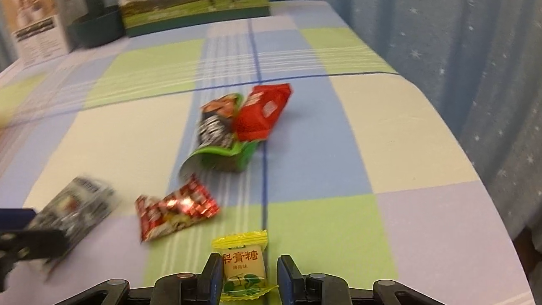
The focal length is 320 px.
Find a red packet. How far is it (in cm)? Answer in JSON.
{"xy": [264, 111], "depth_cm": 24.9}
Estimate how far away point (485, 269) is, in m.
0.15
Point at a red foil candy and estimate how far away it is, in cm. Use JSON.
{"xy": [175, 209], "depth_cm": 20.2}
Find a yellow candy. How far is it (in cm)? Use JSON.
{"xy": [241, 264], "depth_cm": 14.9}
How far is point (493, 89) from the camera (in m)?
0.67
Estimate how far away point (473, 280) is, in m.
0.15
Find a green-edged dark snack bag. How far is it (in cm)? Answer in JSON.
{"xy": [220, 136], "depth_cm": 21.7}
